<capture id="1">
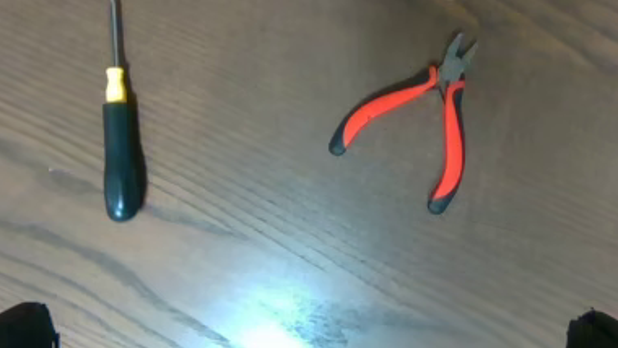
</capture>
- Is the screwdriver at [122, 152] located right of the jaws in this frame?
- nope
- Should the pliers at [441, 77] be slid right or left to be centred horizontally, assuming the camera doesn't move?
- left
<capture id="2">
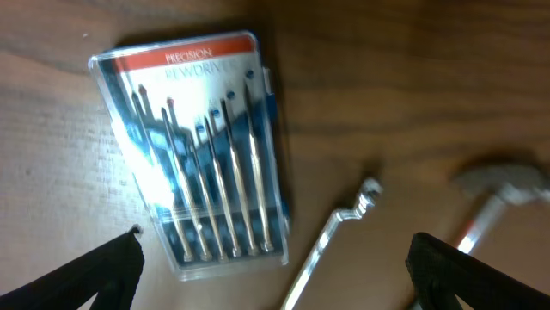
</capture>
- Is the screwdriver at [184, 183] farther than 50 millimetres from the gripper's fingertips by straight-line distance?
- yep
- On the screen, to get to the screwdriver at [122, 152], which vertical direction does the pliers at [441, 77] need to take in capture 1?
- down
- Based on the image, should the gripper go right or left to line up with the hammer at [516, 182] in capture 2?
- right
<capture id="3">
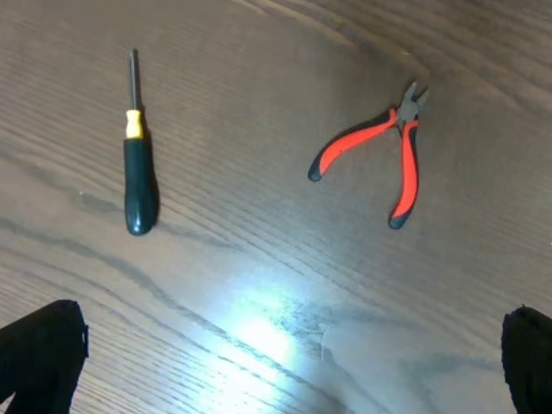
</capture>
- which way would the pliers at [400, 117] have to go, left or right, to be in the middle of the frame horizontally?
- left
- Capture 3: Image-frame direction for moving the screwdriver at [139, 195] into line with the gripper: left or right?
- right
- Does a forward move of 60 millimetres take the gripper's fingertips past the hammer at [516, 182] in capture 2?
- nope
